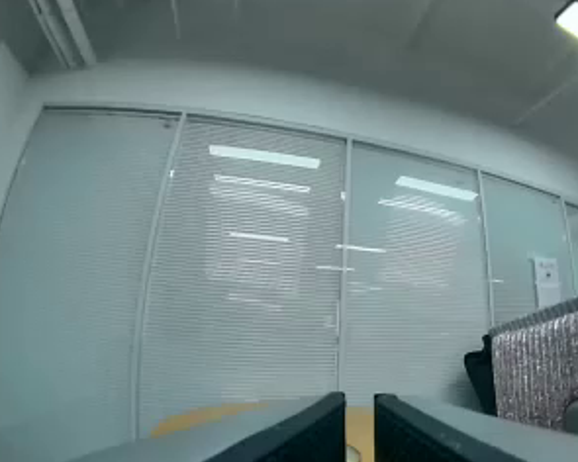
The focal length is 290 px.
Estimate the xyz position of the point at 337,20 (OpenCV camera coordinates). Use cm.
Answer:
(32.7, -171.4, 211.6)

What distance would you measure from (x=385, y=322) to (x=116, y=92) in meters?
2.158

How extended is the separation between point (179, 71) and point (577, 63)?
3.352 m

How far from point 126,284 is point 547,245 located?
2875 millimetres

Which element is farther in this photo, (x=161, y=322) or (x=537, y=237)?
(x=537, y=237)

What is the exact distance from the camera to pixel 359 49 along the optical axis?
2069mm

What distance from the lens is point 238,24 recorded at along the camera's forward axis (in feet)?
6.608

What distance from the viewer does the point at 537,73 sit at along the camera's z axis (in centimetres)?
201.7

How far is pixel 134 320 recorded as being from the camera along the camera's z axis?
1402 millimetres

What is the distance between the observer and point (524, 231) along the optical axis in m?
1.774

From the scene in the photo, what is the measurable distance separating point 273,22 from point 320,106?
34.45 inches

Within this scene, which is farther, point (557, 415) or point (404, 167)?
point (404, 167)

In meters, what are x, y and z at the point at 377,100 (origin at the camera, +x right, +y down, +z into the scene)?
(0.592, -0.935, 1.940)

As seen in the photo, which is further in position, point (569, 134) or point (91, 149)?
point (569, 134)

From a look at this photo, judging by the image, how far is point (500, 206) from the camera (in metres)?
1.811

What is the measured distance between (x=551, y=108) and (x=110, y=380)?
13.943 ft

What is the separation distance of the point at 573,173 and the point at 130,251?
367.6 centimetres

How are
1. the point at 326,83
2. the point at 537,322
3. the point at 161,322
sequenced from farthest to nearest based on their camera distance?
1. the point at 326,83
2. the point at 161,322
3. the point at 537,322

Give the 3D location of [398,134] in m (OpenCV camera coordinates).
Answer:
(0.727, -0.678, 1.877)

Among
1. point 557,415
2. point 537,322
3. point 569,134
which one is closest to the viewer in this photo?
point 557,415

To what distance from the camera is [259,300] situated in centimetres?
149.2

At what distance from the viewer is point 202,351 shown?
1.391 metres

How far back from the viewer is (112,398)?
1.275 meters
